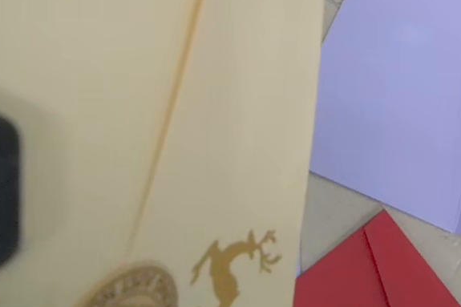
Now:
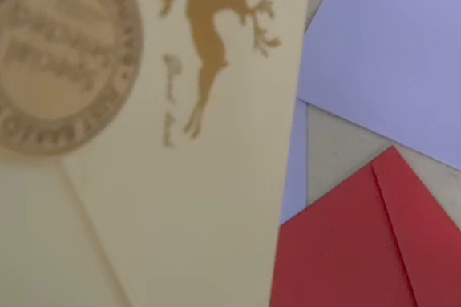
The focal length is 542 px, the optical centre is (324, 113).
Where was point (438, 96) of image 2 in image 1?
[427, 157]
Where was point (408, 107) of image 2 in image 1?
[398, 168]
